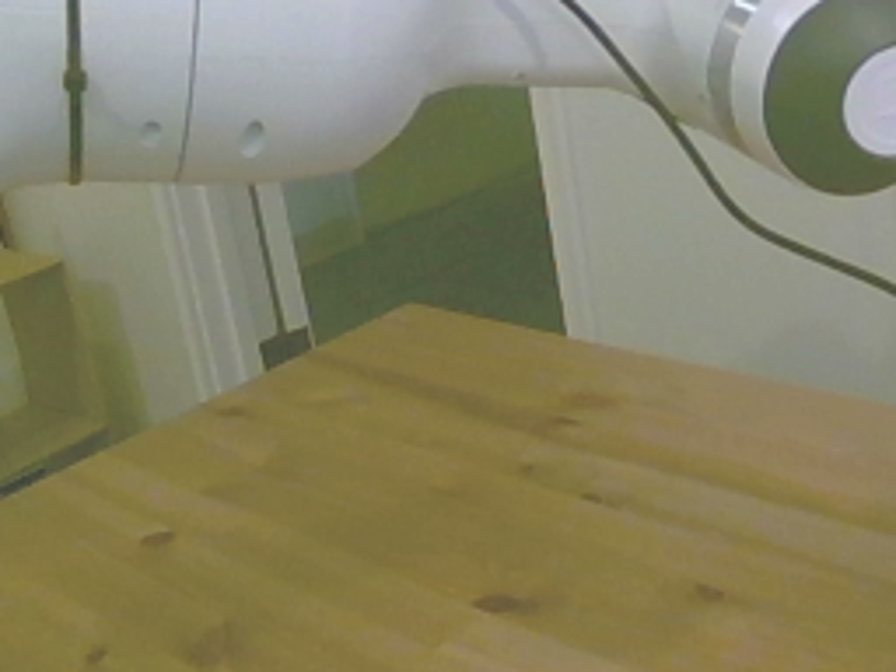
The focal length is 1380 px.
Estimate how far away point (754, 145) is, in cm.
55.6
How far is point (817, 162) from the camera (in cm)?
53.6
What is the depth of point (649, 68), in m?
0.623
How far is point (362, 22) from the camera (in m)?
0.443
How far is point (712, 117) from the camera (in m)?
0.584
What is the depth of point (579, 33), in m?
0.605
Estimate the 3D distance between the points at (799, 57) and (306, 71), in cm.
18.9
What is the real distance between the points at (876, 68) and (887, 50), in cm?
0.8
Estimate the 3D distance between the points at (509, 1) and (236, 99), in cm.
17.5
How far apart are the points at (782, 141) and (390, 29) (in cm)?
16.4
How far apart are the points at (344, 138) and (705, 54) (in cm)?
17.7
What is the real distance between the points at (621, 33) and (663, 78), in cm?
2.8
